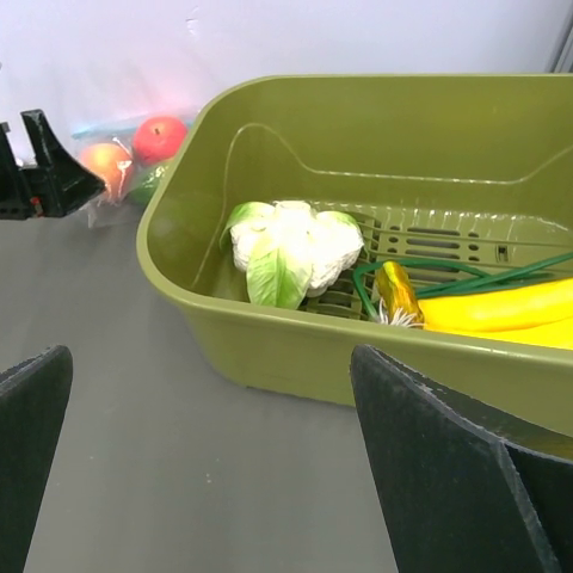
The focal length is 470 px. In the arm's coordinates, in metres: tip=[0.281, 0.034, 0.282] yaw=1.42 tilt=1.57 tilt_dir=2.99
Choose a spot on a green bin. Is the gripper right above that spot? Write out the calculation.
Green bin: pixel (475, 170)
Going straight down, the gripper lands at: (273, 543)
Offset right in the image ≈ 0.227 m
Offset up in the image ≈ 0.304 m
Image right, in the arm's axes = (cos(yaw), sin(yaw)) = (cos(1.42), sin(1.42)) = (0.150, 0.989)
Image up, in the arm's axes = (-sin(yaw), cos(yaw)) = (-0.989, 0.150)
Move = offset right × image right + offset up × image up = 0.227 × (0.150, 0.989) + 0.304 × (-0.989, 0.150) = (-0.267, 0.270) m
Target = tip + move = (0.281, 0.034) + (-0.267, 0.270) = (0.014, 0.304) m
Distance to move = √((-0.267)² + 0.270²) = 0.380 m
Lined up (within 0.02 m)? 0.380 ≥ 0.02, so no
